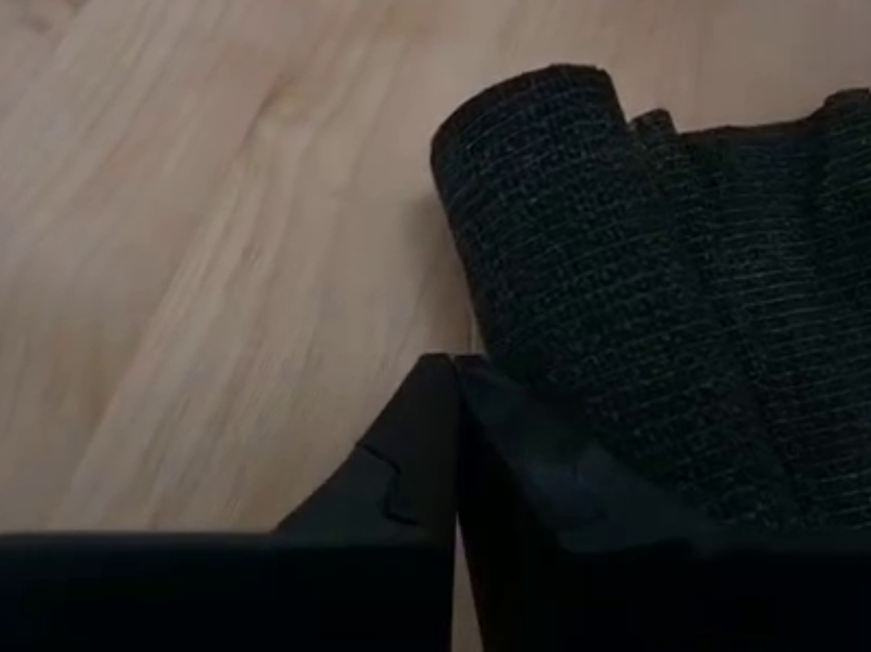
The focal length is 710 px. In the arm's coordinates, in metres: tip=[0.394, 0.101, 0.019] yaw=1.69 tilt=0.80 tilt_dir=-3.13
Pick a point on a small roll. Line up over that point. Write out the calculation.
Small roll: at (557, 195)
Where the gripper would land: (431, 417)
Error right in the image ≈ 0.018 m
Error up in the image ≈ 0.034 m
Image right, in the arm's axes = (cos(yaw), sin(yaw)) = (cos(1.69), sin(1.69)) = (-0.119, 0.993)
Image up, in the arm's axes = (-sin(yaw), cos(yaw)) = (-0.993, -0.119)
Move = error right * image right + error up * image up = 0.018 * (-0.119, 0.993) + 0.034 * (-0.993, -0.119) = (-0.036, 0.014) m
Target = tip + move = (0.394, 0.101) + (-0.036, 0.014) = (0.358, 0.115) m
Distance to move = sqrt((-0.036)^2 + 0.014^2) = 0.039 m
Lined up before moving (within 0.02 m)? 0.039 >= 0.02, so no
